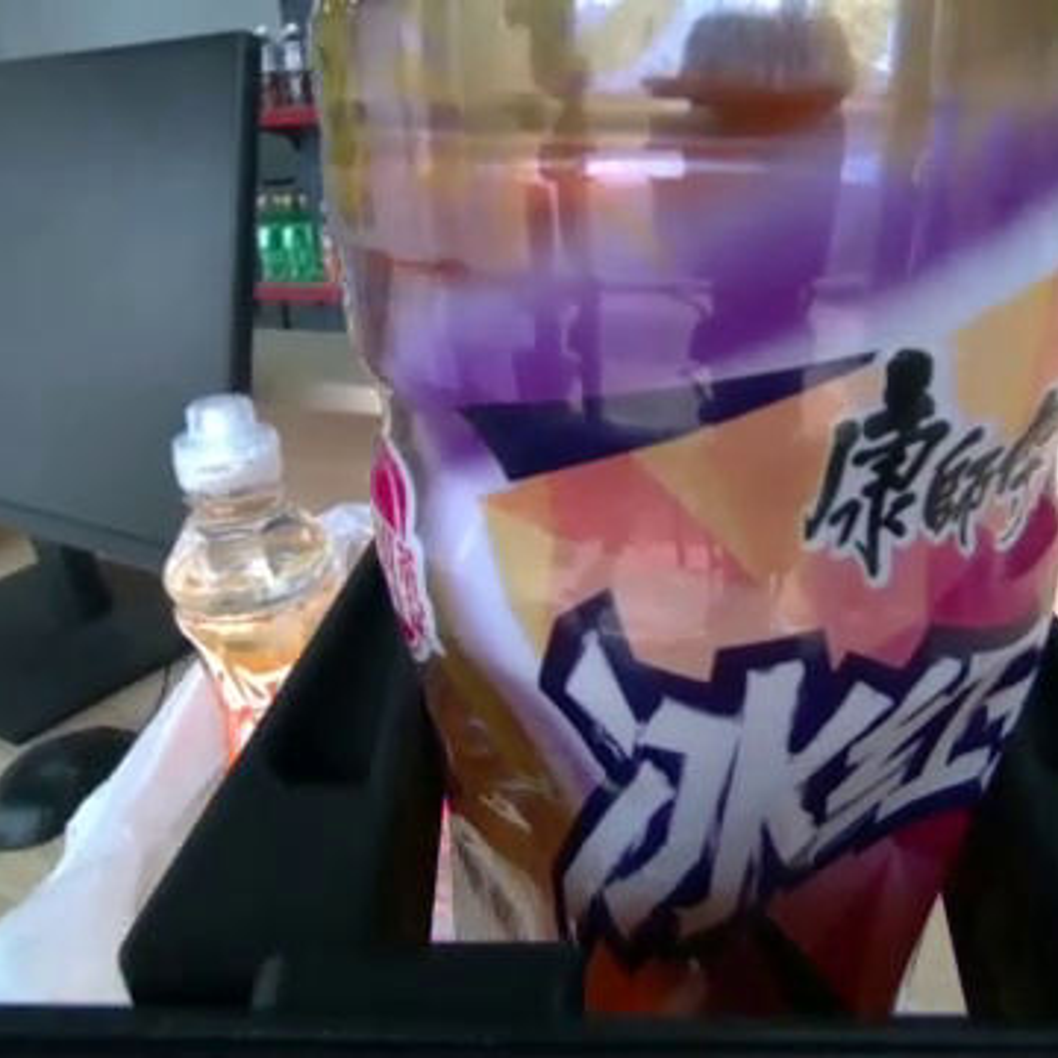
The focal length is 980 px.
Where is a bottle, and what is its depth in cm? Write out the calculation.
Location: (257, 571)
Opposite edges: (171, 596), (327, 536)
Size in pixels = sqrt((327 - 171)^2 + (596 - 536)^2) = 167 px
True size: about 6.2 cm
Depth = focal length * true size / size in pixels = 980 * 6.2 / 167 = 36.4 cm
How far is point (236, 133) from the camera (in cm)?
46.2
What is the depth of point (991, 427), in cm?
6.5
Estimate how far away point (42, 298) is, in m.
0.563
